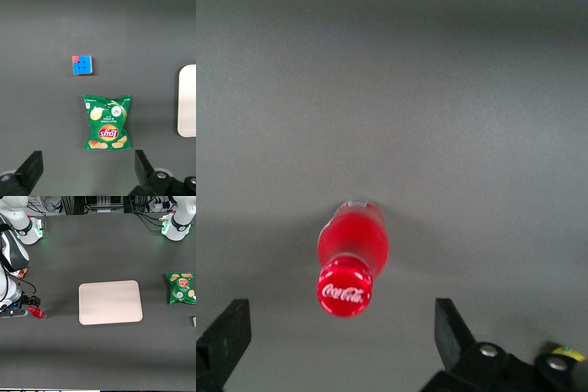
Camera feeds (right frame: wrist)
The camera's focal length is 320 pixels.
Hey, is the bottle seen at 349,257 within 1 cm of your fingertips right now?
No
